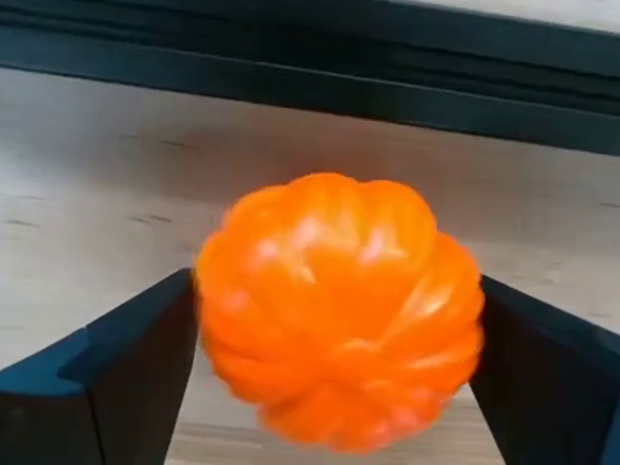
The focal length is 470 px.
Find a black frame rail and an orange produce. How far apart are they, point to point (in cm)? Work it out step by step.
Black frame rail: at (291, 46), depth ≈ 9.7 cm
Orange produce: at (335, 305), depth ≈ 7.6 cm
Offset in the image plane ≈ 5.0 cm
Depth offset = 9.7 - 7.6 = 2.1 cm
Straight-line distance = √(offset in the image plane² + depth offset²) = √(5.0² + 2.1²) = 5.4 cm
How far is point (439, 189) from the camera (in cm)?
10.5
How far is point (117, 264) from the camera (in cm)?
10.9
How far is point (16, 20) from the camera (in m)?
0.094
